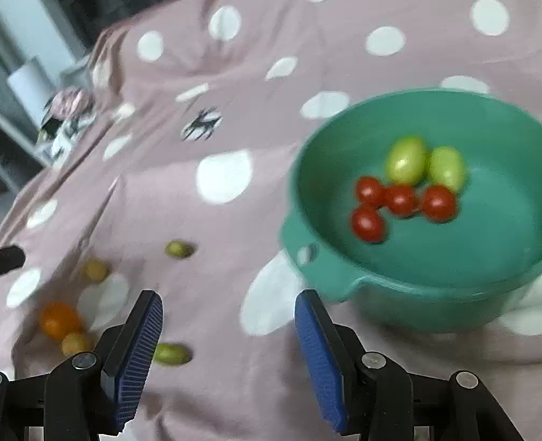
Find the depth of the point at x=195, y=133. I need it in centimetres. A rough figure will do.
50 cm
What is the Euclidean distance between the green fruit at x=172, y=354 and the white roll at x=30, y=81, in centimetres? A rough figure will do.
130 cm
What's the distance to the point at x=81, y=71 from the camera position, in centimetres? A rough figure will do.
121 cm
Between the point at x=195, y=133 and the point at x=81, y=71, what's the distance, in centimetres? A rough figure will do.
115 cm
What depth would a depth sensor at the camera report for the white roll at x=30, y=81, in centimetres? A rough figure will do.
96 cm
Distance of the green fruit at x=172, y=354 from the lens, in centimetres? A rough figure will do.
23 cm
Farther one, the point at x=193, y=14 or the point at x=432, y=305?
the point at x=193, y=14
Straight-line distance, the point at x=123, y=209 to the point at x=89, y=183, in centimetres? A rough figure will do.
17 cm
